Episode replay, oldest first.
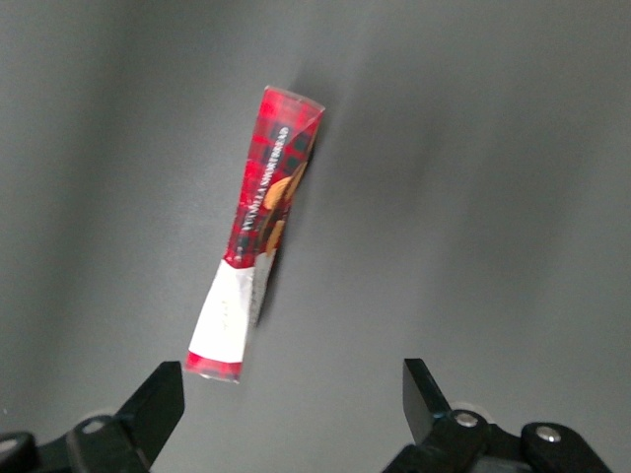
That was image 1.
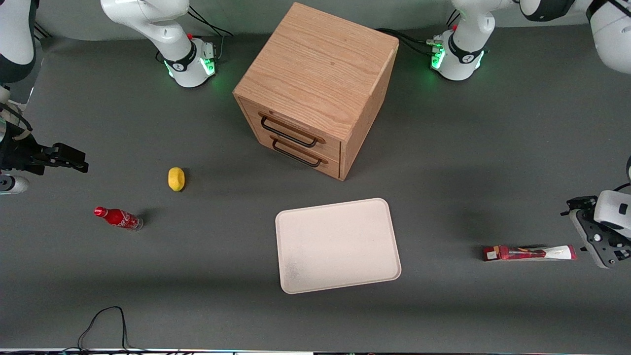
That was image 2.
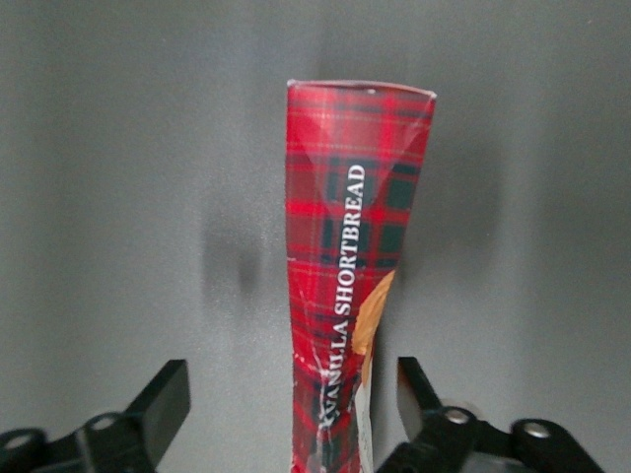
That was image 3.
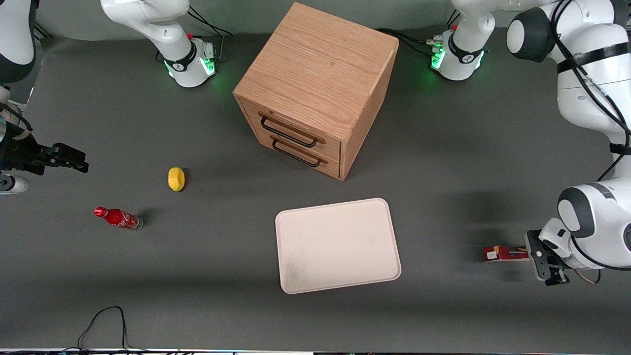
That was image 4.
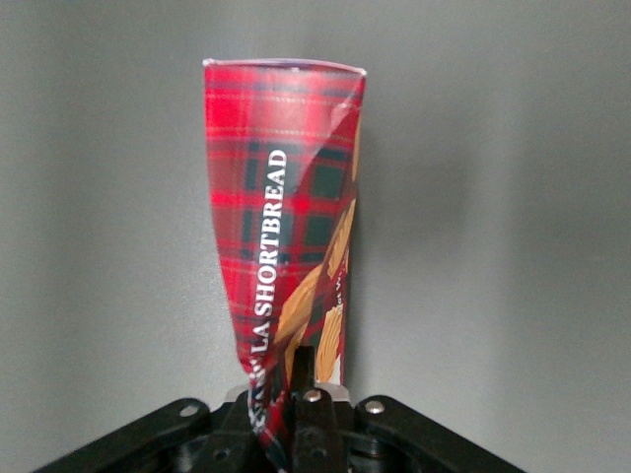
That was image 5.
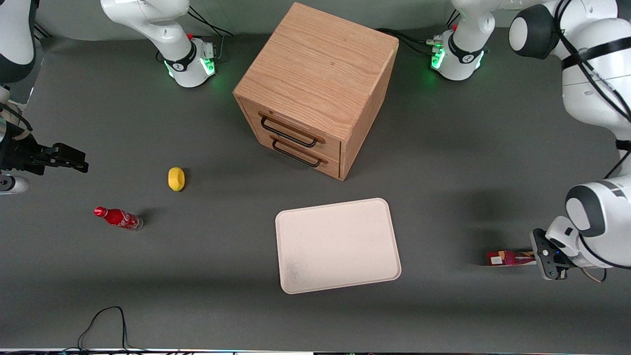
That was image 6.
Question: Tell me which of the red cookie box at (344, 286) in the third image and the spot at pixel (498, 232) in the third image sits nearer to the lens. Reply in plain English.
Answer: The red cookie box at (344, 286) in the third image is nearer the lens.

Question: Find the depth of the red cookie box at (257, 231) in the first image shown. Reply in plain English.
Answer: About 25.8cm.

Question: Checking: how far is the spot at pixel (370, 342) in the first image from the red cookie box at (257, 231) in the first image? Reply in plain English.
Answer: I'd say 19.9cm.

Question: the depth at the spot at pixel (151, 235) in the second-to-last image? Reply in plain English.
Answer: 22.9cm from the camera.

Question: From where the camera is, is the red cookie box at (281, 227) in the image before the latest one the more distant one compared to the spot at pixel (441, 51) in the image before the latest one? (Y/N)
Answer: N.

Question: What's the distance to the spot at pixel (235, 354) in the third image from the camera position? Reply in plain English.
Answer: Roughly 21.9cm from the viewpoint.

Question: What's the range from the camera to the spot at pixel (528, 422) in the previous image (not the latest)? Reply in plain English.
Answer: Somewhere near 24.6cm.

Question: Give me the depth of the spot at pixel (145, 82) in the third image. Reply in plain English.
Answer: About 19.7cm from the camera.

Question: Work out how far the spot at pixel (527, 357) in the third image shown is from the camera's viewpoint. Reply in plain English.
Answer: Close to 21.7cm.

